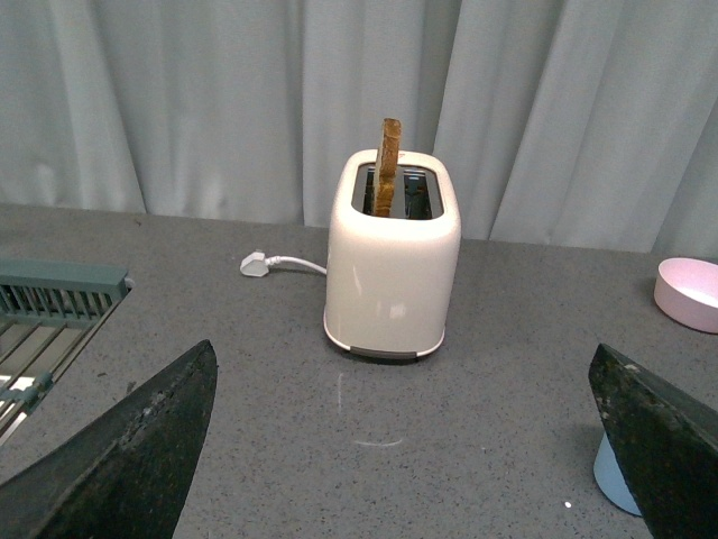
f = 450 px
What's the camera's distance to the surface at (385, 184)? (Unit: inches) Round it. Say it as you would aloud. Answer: Sixteen inches
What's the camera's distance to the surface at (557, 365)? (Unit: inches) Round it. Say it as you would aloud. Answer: Twenty inches
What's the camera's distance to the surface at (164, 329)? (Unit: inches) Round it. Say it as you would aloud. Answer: Twenty inches
